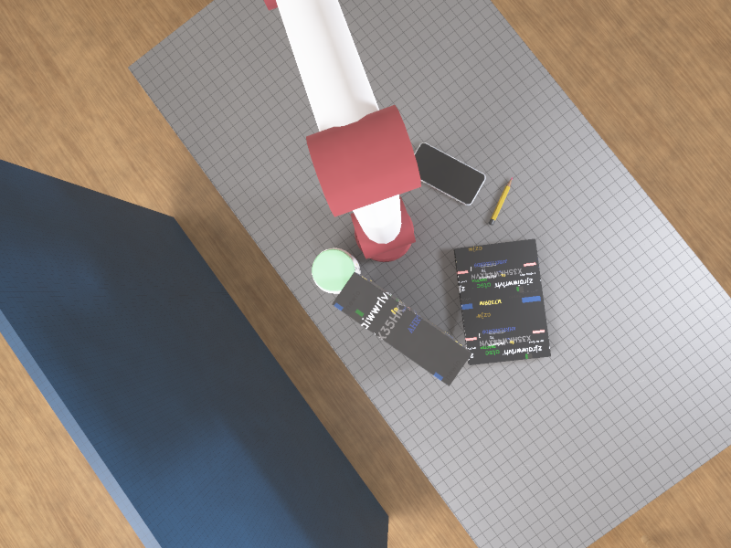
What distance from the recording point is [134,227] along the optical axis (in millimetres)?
1473

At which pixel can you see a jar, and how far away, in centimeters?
[333, 269], 90.8 centimeters

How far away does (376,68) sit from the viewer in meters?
1.019

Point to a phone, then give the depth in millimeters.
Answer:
(448, 174), 993 millimeters

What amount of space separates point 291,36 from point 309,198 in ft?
1.563

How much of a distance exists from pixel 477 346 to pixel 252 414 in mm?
675

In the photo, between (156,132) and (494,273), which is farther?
(156,132)

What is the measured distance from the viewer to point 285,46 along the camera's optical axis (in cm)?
103.4

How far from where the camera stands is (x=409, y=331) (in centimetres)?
71.5

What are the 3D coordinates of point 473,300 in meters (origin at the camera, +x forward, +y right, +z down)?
(0.971, 0.208, 0.050)

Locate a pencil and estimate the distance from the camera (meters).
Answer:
(500, 203), 0.983 meters

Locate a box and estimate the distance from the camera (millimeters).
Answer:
(402, 328), 716 millimeters

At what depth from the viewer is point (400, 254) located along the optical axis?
96.8 centimetres

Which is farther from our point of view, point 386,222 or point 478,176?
point 478,176

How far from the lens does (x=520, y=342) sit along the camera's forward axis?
0.962 m

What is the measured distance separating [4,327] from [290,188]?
53.6 centimetres

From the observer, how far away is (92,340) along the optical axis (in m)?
0.932

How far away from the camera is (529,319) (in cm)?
96.2

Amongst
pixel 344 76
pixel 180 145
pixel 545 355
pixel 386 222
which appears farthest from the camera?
pixel 180 145

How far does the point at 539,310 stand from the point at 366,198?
58.1 centimetres

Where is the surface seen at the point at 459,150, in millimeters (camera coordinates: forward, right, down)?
(1002, 185, -245)
